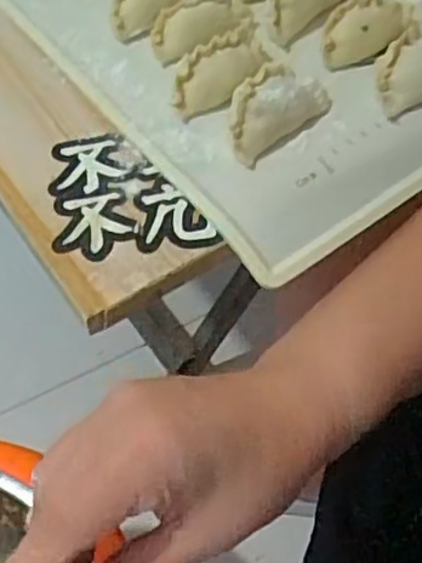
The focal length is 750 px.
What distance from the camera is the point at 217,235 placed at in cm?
33.3

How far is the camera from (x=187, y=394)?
276 mm

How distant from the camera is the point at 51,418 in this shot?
0.82 metres

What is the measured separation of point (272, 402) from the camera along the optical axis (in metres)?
0.28

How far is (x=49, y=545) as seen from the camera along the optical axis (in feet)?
0.79

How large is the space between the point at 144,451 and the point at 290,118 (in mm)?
183

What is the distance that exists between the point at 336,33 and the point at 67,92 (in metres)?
0.14

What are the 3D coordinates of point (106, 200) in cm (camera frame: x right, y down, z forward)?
(-4.8, -3.7, 34.4)

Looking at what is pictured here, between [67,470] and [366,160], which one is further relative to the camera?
[366,160]

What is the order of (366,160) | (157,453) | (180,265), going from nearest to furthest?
(157,453), (180,265), (366,160)

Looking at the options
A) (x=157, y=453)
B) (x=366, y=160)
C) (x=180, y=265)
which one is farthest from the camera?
(x=366, y=160)

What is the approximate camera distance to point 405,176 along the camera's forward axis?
1.189 feet

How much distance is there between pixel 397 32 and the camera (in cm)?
39.6

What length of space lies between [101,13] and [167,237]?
15.0cm

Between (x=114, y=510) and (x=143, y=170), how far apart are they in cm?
16.8

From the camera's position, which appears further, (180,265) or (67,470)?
(180,265)

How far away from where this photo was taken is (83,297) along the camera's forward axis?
1.040ft

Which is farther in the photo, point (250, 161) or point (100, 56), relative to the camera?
point (100, 56)

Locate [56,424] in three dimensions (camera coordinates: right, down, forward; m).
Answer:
(-0.170, 0.157, 0.813)

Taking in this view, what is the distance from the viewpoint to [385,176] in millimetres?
360

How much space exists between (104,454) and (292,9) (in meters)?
0.26

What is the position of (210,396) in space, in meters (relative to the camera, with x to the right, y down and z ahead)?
(0.000, 0.043, 0.277)

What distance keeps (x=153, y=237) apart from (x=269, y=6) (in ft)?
0.48
